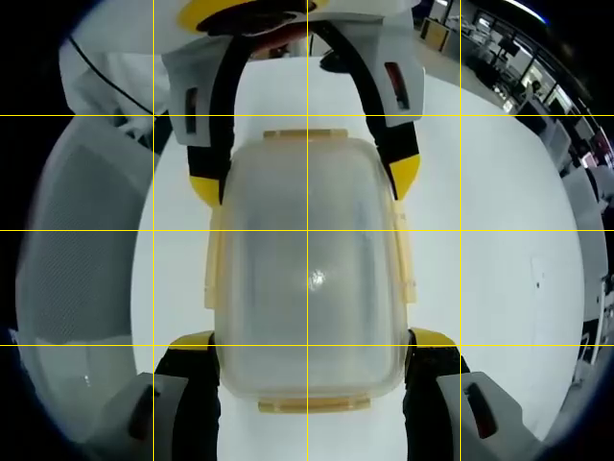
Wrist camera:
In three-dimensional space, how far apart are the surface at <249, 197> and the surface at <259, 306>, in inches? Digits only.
3.1
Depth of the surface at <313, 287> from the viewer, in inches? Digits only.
5.4
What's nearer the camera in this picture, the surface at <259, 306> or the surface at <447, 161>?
surface at <259, 306>
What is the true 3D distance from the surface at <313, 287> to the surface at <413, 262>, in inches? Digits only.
4.3
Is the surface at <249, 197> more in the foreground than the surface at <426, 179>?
yes
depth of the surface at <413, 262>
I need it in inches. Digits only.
7.1
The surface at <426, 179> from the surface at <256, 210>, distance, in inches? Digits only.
7.9
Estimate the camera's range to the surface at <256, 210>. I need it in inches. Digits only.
5.7
